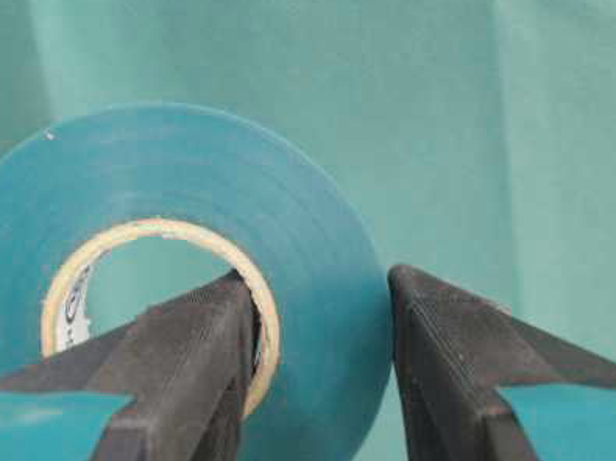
Nearer to camera: the spot at (x=420, y=63), or the spot at (x=36, y=257)?
Answer:
the spot at (x=36, y=257)
How far back from the lens is the spot at (x=153, y=193)?
Answer:
roughly 0.130 meters
Estimate, in the real 3D scene, the distance from the spot at (x=36, y=257) to the spot at (x=573, y=17).
Answer:
roughly 0.166 meters
Along the viewing direction, how far away is the spot at (x=573, y=17)?
Answer:
roughly 0.249 meters
